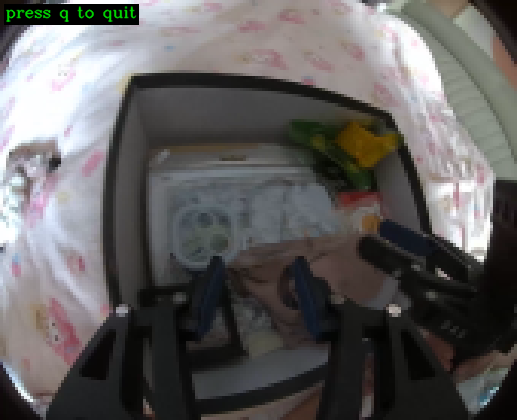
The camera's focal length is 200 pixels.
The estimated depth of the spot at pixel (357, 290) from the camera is 160 mm.
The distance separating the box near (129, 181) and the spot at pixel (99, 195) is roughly 85 mm.
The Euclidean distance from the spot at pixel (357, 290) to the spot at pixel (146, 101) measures 257 mm.
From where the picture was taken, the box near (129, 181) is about 121 mm away.
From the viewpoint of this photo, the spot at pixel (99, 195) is 161 mm away.
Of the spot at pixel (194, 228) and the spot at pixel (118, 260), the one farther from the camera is the spot at pixel (194, 228).
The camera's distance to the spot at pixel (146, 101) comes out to 132 mm.
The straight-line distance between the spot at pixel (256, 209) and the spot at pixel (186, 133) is 108 mm.
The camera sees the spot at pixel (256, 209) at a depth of 180 mm.
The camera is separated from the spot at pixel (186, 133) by 189 mm.
